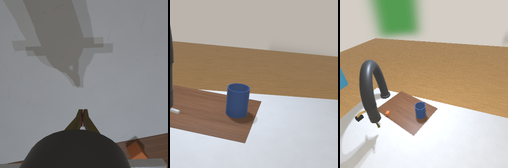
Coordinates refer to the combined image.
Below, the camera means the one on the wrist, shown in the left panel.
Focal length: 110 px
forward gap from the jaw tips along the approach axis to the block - 3.2 cm
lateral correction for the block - right by 9.8 cm
